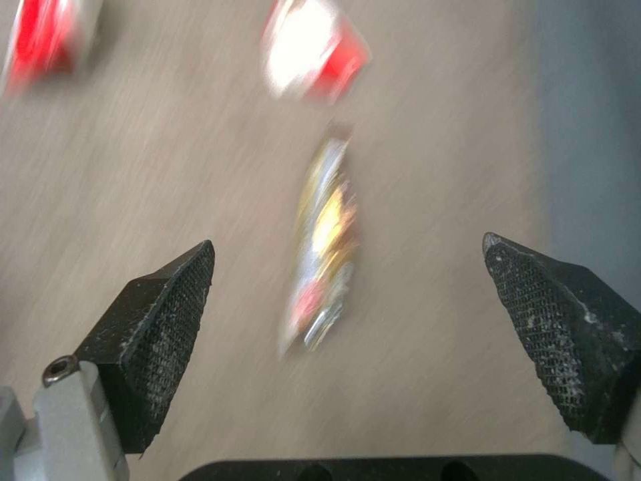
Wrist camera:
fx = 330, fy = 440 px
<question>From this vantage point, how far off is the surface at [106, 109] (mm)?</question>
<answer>451</answer>
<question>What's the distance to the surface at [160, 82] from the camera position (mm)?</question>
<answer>484</answer>
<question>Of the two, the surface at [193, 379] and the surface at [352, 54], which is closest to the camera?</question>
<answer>surface at [193, 379]</answer>
